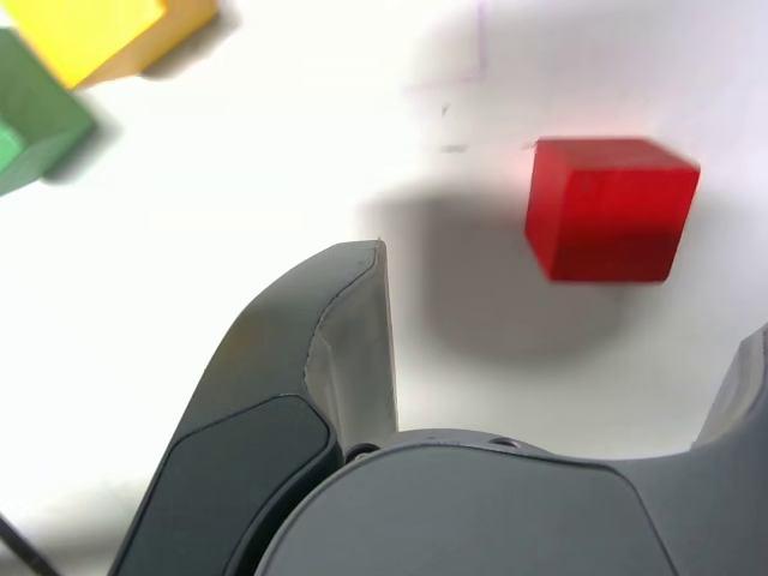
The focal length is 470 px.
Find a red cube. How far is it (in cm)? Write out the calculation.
Position in the image: (609, 208)
Opposite edges: (527, 208), (688, 212)
Apparent size = sqrt((688 - 527)^2 + (212 - 208)^2) = 161 px
Real size ≈ 5.3 cm
Depth = focal length * real size / apparent size = 470 * 5.3 / 161 = 15.5 cm
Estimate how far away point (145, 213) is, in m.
0.198
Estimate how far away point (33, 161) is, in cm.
16.6
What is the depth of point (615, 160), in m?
0.146
